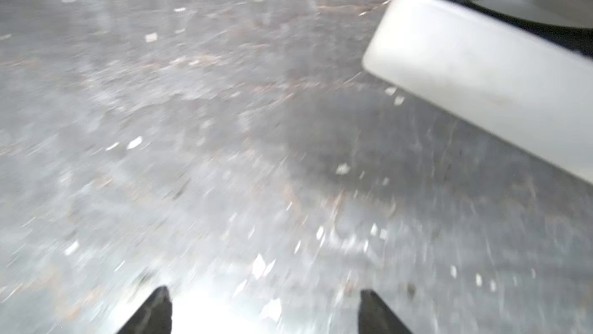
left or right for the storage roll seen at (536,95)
Pretty sure it's right.

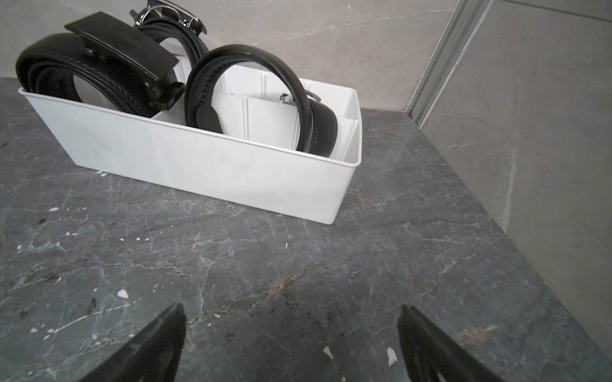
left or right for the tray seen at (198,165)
Pretty sure it's left.

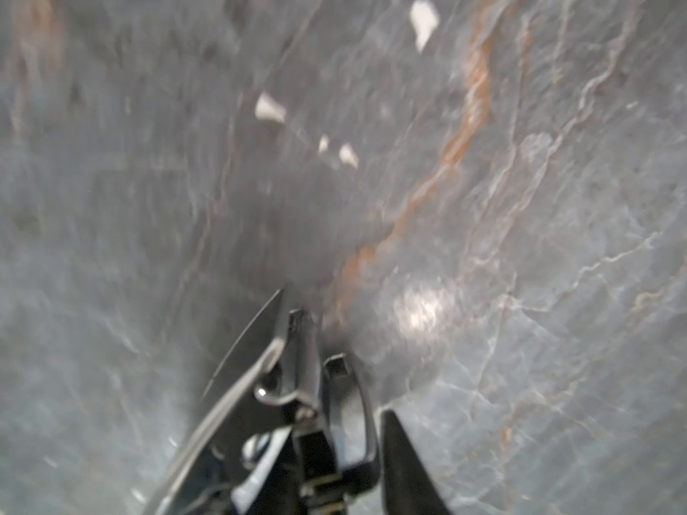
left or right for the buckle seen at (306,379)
Pretty sure it's left.

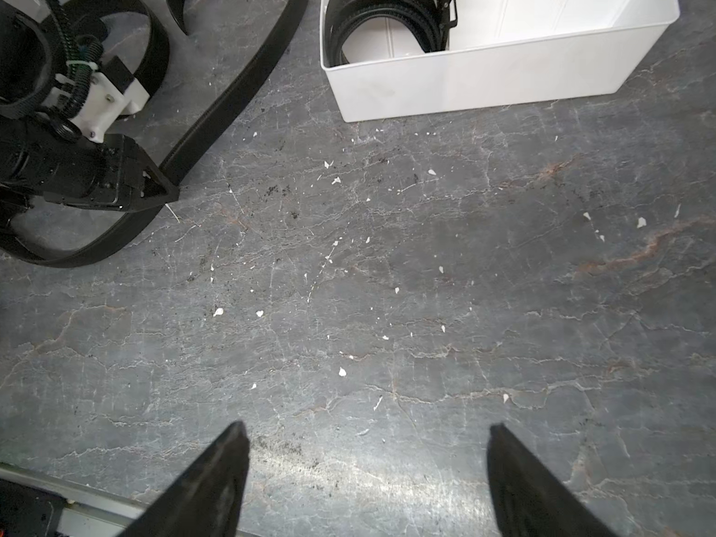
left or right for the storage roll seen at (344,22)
Pretty sure it's left.

